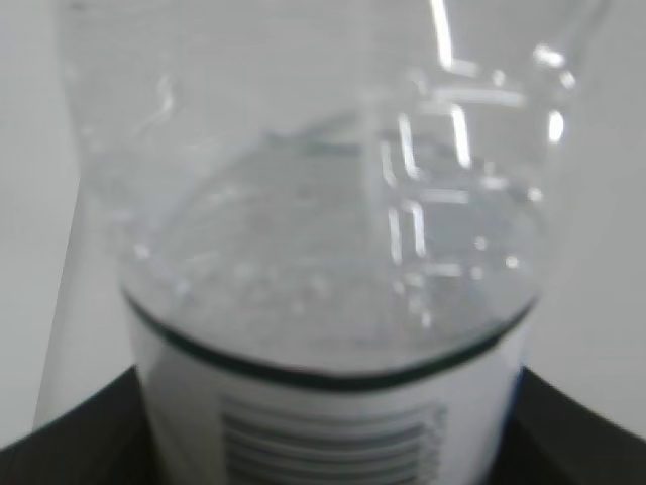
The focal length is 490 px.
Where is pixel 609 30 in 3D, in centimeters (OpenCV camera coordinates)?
(22.6, -15.4, 39.7)

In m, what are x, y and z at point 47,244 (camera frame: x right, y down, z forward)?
(-0.262, 0.019, 0.473)

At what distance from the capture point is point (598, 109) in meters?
0.378

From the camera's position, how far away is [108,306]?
0.504 meters

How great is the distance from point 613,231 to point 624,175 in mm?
43

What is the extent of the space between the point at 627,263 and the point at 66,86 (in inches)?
20.47

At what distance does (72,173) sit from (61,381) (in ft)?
0.683

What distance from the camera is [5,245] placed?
416 mm

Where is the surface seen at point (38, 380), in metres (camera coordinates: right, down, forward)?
(-0.255, 0.139, 0.446)

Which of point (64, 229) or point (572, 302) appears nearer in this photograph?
point (572, 302)

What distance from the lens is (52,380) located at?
0.470 meters

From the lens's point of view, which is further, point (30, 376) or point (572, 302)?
point (30, 376)

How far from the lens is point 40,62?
0.482 meters

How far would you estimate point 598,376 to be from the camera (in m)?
0.307

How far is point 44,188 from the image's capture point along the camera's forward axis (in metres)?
0.473

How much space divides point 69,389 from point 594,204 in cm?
48.5

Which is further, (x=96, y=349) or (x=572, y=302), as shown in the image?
(x=96, y=349)

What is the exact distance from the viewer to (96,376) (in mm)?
480

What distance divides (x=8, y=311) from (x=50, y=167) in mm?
146

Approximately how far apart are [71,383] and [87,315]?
0.215ft

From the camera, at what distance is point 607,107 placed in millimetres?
375
